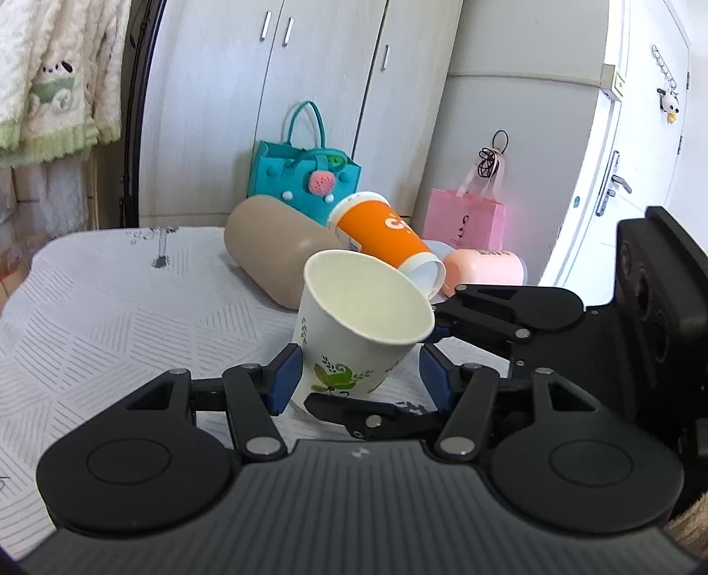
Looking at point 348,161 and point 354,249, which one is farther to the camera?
point 348,161

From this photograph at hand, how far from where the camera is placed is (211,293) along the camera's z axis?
263 mm

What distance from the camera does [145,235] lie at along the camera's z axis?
32.2 centimetres

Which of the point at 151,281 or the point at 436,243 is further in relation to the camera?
the point at 436,243

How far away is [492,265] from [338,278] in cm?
24.2

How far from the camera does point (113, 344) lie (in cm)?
17.7

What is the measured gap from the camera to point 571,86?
68.2 centimetres

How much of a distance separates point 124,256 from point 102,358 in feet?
0.488

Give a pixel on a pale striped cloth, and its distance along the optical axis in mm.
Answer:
(111, 319), 196 mm

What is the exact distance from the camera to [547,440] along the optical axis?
5.4 cm

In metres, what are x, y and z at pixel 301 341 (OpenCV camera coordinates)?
(-0.026, 0.032, 0.149)

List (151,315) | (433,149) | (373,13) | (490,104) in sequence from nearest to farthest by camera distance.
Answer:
(151,315) < (373,13) < (490,104) < (433,149)

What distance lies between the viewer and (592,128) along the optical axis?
2.145 feet

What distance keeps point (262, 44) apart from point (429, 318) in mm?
948

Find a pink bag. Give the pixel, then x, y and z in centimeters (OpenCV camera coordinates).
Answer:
(465, 219), at (35.0, -17.2, 102.5)

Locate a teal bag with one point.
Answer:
(303, 177)

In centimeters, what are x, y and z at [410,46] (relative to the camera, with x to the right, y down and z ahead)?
(18.8, -80.6, 96.1)

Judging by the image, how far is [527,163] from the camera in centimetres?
86.8

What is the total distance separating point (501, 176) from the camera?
37.46 inches

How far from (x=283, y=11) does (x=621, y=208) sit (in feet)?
4.030

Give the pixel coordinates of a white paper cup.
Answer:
[354,327]
